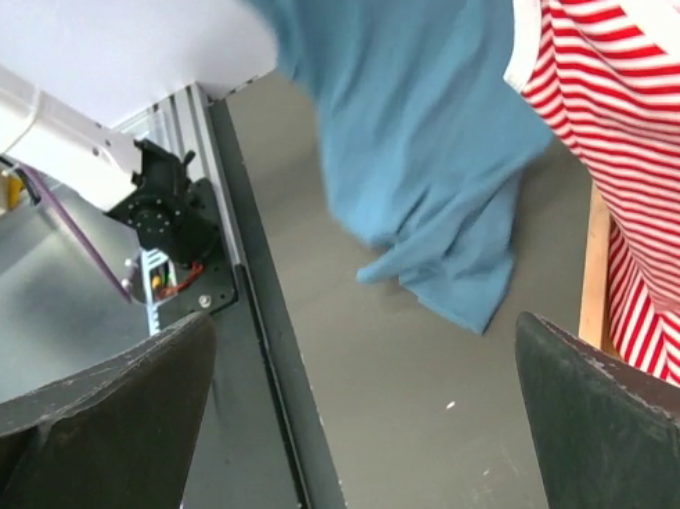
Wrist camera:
Input: camera to the spot at [226, 169] distance pls
Roughly is fine. Answer in a sentence.
Output: The depth is 73 centimetres.
Input: camera to the spot at [492, 316] distance pls
Roughly is fine. Answer in a sentence.
Output: The depth is 48 centimetres.
Input: camera to the spot at [644, 274] distance pls
Roughly is fine. Answer in a sentence.
Output: The depth is 35 centimetres.
Input: camera to the spot at [659, 501] distance pls
Roughly is fine. Answer in a sentence.
Output: The depth is 7 centimetres.
Input: camera to the spot at [461, 213] distance pls
Roughly is fine. Answer in a sentence.
Output: The depth is 50 centimetres.
Input: camera to the spot at [226, 353] distance pls
Roughly is fine. Answer in a sentence.
Output: The depth is 59 centimetres.
Input: What is the direct line distance between the spot at [659, 501] and the spot at [644, 274]? Roughly is fine. Tell me briefly.
Output: roughly 32 centimetres
